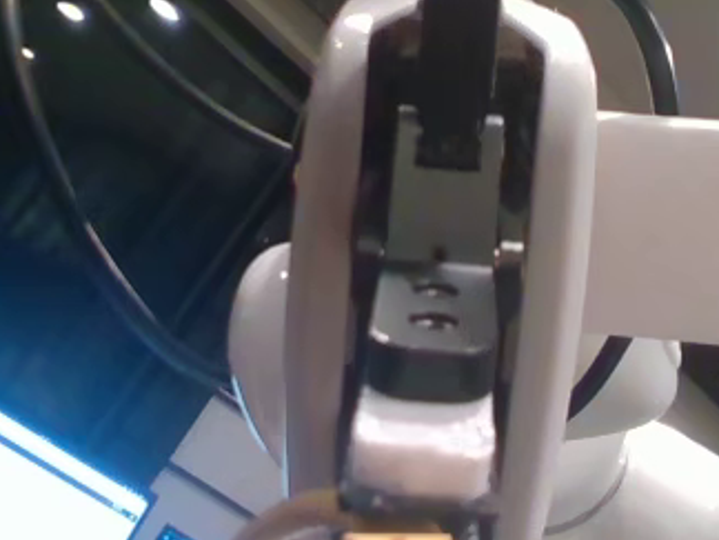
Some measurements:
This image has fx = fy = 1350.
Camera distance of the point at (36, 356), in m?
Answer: 2.84 metres.
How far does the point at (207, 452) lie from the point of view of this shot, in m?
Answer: 2.90 metres.
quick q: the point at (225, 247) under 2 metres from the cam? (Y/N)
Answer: N.
